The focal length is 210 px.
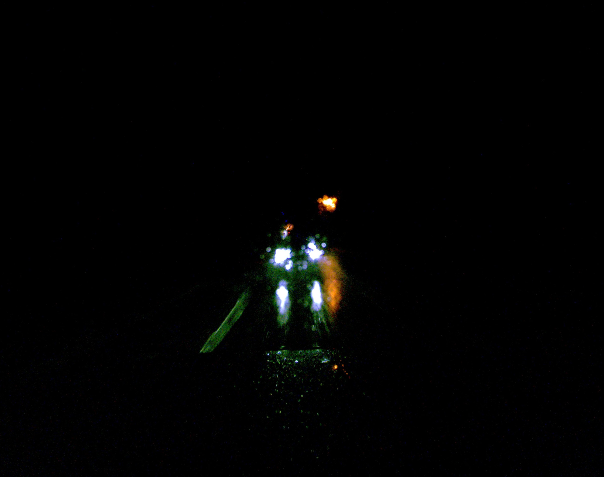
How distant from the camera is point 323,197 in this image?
3404cm

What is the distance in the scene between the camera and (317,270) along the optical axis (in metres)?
10.6

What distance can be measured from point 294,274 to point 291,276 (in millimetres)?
199

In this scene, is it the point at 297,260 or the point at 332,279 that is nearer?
the point at 332,279

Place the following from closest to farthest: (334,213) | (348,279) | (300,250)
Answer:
(348,279) → (300,250) → (334,213)

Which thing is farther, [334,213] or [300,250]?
[334,213]

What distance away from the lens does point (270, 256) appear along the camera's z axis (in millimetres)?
20154

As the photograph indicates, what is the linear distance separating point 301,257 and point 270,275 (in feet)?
6.17

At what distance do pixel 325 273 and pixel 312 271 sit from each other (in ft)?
2.54

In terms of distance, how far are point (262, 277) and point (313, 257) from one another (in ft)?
8.21

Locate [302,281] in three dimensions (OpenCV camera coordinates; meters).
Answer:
(-0.02, 1.79, 9.43)

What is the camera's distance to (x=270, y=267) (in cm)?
1272

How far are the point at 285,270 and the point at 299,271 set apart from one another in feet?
2.59

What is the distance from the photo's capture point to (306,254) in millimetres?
9724

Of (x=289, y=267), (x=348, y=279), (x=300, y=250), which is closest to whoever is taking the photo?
(x=348, y=279)

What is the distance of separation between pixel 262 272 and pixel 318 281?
381 cm

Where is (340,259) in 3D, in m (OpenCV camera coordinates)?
(2.66, 1.33, 15.00)

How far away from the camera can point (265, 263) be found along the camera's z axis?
14.4m

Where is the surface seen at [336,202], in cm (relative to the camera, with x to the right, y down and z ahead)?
(516, -605, 3320)

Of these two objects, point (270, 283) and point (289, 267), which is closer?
point (270, 283)

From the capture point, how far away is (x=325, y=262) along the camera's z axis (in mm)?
13550

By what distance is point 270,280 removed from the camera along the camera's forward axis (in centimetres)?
882

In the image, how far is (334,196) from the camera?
104ft
